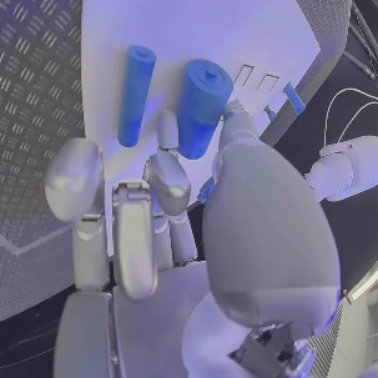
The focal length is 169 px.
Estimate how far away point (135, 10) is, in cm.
6.1
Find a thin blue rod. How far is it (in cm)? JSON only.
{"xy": [135, 94], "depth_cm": 7.7}
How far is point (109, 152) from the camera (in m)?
0.111
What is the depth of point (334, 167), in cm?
30.6
